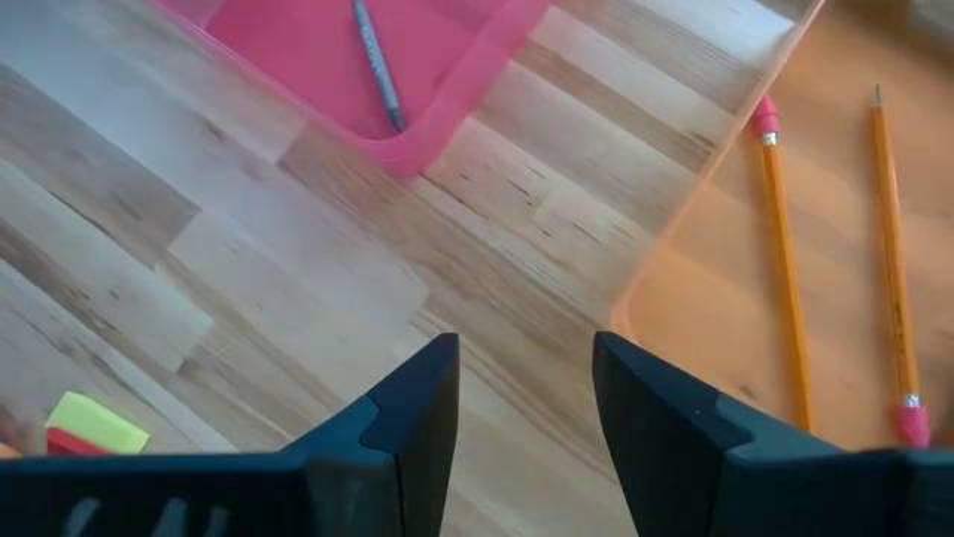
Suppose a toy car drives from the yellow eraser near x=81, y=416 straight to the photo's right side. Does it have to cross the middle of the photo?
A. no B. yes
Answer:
B
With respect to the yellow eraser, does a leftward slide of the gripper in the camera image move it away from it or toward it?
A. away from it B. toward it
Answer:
B
